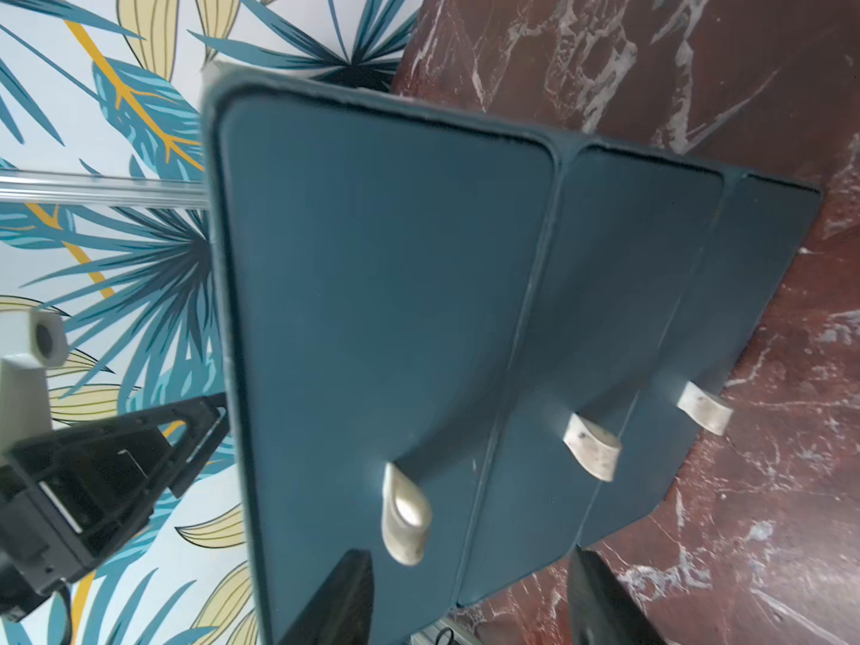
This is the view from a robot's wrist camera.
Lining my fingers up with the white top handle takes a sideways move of 17 mm left.
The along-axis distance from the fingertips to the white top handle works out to 13 mm.
